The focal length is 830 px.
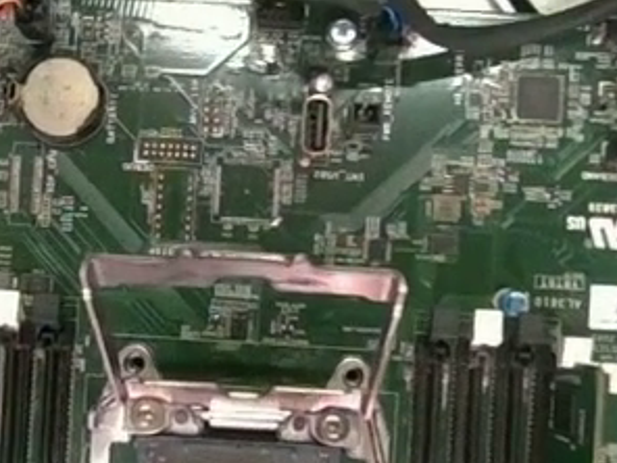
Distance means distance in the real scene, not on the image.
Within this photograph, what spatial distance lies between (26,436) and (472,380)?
0.377 feet

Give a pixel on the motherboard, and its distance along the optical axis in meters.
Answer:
[282, 182], 0.216 meters

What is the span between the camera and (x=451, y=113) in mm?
220

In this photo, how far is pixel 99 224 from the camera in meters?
0.213

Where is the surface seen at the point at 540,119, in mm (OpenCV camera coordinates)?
(60, -29, 221)

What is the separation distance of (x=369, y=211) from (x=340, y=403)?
0.050 metres

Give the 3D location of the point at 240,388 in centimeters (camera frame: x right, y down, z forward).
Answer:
(-1.7, 4.0, 20.7)

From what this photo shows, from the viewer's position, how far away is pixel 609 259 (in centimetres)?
21.9

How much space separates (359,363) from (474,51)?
0.285ft

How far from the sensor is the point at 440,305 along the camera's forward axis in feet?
0.705

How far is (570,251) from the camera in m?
0.218

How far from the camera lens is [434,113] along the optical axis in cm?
22.0

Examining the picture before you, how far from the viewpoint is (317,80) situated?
20.7cm

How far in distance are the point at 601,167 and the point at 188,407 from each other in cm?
12.4

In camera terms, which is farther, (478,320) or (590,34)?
(590,34)

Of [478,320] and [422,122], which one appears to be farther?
[422,122]

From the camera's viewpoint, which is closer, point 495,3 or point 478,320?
point 478,320

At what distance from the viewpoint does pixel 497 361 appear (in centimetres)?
20.7
